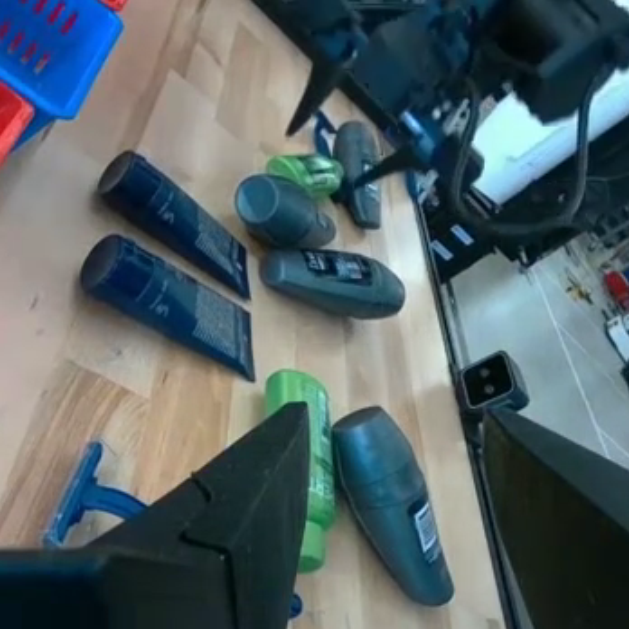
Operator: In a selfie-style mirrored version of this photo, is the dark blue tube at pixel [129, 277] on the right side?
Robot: Yes.
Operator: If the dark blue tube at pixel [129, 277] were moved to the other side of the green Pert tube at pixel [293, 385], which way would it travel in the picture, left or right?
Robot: Right.
